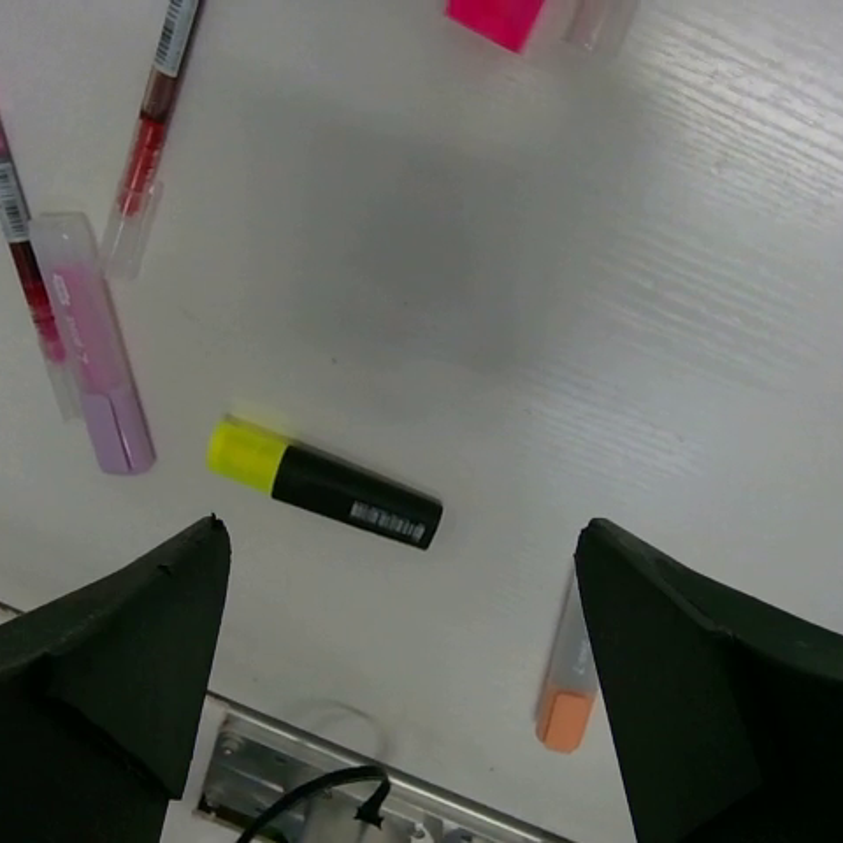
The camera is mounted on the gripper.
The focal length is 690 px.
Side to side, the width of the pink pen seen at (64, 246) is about two centimetres.
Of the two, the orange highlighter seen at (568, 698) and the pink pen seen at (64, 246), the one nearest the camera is the pink pen.
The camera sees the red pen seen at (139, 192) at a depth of twenty-six centimetres.
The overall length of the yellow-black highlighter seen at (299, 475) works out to ten centimetres.
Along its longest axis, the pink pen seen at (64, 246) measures eleven centimetres.
